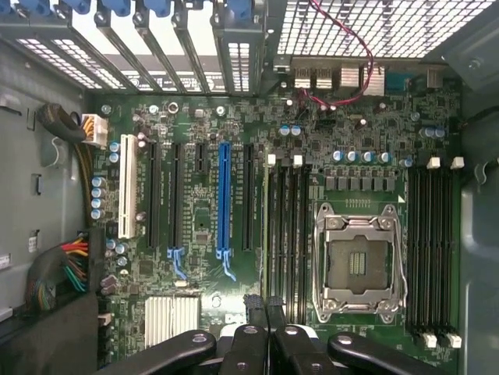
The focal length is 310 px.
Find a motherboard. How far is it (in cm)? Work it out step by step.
Pixel: (321, 207)
Edge pixels: (94, 223), (457, 226)
Size in pixels = √((457 - 94)² + (226 - 223)²) = 363 px
True size ≈ 31.6 cm
Depth = focal length × true size / size in pixels = 310 × 31.6 / 363 = 27.0 cm
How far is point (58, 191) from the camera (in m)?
0.23
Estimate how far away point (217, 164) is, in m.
0.27
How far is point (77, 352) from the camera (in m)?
0.21
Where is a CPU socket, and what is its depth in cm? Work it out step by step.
Pixel: (357, 248)
Edge pixels: (358, 312), (360, 215)
Size in pixels = √((360 - 358)² + (312 - 215)²) = 97 px
True size ≈ 8.3 cm
Depth = focal length × true size / size in pixels = 310 × 8.3 / 97 = 26.5 cm
